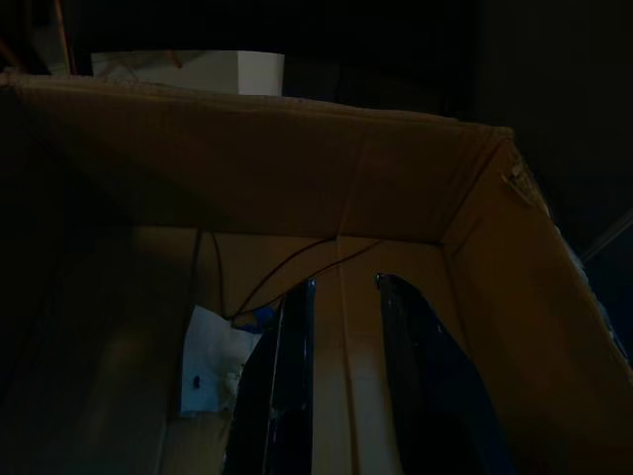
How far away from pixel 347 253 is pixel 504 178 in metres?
0.18

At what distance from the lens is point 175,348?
38.1 centimetres

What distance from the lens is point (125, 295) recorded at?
402 mm

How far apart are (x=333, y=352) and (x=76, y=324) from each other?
9.66 inches

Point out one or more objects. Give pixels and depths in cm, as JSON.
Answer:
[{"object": "white wad", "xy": [208, 371], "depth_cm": 35.6}]

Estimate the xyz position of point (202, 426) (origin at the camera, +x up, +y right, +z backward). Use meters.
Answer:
(-0.166, -0.098, -0.348)

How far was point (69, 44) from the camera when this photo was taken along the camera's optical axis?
392 millimetres

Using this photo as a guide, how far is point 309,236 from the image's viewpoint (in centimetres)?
47.8

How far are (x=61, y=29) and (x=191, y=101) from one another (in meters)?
0.17

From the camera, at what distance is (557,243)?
30.5cm

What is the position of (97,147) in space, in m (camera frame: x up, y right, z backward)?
(0.077, -0.199, -0.366)

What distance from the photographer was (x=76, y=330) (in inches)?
14.78

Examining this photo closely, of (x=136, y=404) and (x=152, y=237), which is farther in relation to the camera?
(x=152, y=237)

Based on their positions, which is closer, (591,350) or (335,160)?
(591,350)

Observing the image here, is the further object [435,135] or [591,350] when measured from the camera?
[435,135]

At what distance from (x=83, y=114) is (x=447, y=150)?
0.33 metres

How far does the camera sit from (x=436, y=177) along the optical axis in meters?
0.41

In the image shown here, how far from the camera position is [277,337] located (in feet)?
0.26
